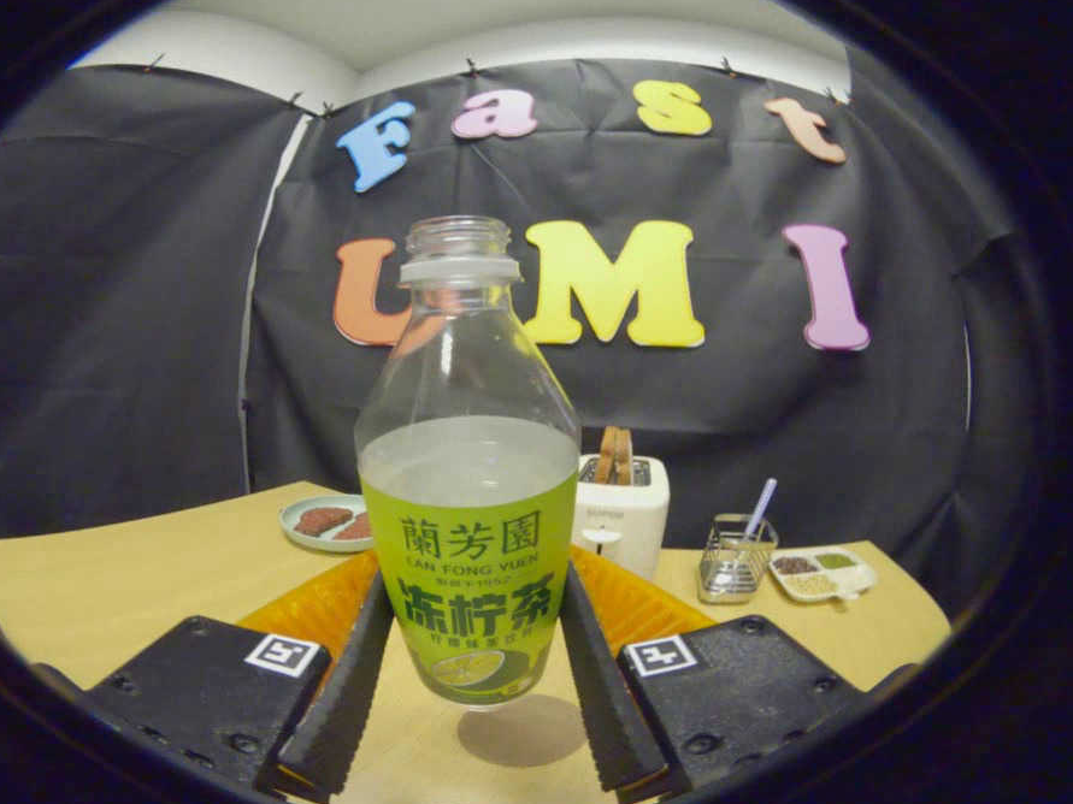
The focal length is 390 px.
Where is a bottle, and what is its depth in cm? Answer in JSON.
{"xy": [466, 431], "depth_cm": 9.5}
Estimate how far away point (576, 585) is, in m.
0.114
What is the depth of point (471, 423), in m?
0.095
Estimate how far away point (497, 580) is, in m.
0.097
